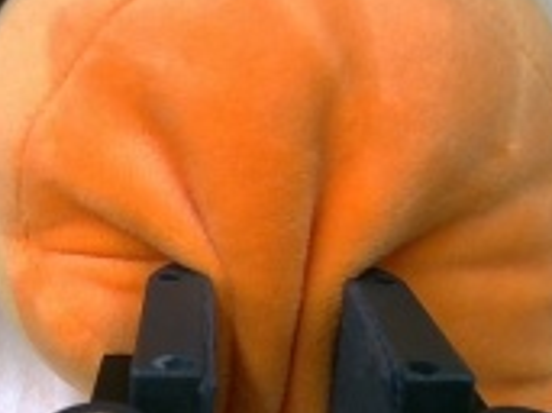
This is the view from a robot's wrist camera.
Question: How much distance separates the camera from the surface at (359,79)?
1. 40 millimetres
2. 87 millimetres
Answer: 2.

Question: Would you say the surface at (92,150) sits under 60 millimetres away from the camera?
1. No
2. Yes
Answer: 1.

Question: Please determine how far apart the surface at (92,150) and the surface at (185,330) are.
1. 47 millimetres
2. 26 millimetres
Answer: 2.

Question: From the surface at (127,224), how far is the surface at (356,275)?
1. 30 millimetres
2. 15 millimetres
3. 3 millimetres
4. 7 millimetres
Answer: 1.

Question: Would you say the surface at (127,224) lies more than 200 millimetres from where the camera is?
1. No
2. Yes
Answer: 1.

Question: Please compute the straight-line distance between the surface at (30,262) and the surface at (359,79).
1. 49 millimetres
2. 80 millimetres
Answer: 1.

